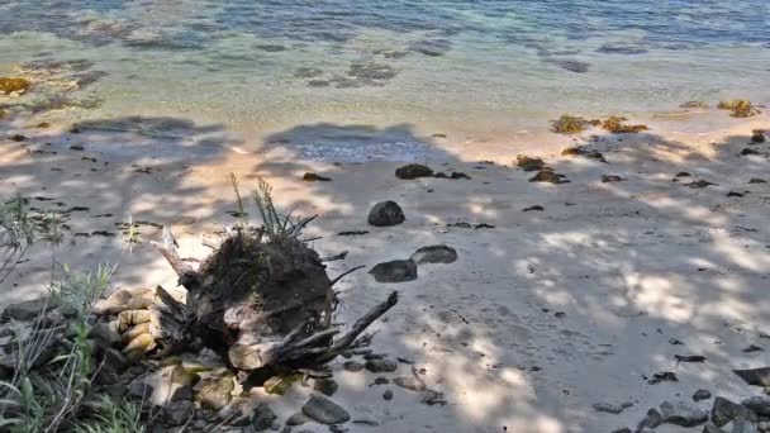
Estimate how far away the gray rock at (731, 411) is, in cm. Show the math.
Edge pixels: (710, 413), (751, 413)
Actual span ~ 19.7 cm
Span in the image = 751 - 710 = 41 px
Focal length ~ 760 px
Depth = focal length * actual span / span in the image = 760 * 19.7 / 41 = 365.2 cm
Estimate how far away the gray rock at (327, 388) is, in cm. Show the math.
Edge pixels: (313, 387), (338, 387)
Actual span ~ 12.8 cm
Span in the image = 338 - 313 = 25 px
Depth = focal length * actual span / span in the image = 760 * 12.8 / 25 = 389.1 cm
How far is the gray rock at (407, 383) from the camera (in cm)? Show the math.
Edge pixels: (393, 379), (425, 386)
Actual span ~ 17.7 cm
Span in the image = sqrt((425 - 393)**2 + (386 - 379)**2) = 33 px
Depth = focal length * actual span / span in the image = 760 * 17.7 / 33 = 407.6 cm
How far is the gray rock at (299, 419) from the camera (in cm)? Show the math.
Edge pixels: (286, 424), (305, 415)
Actual span ~ 10.2 cm
Span in the image = sqrt((305 - 286)**2 + (424 - 415)**2) = 21 px
Depth = focal length * actual span / span in the image = 760 * 10.2 / 21 = 369.1 cm
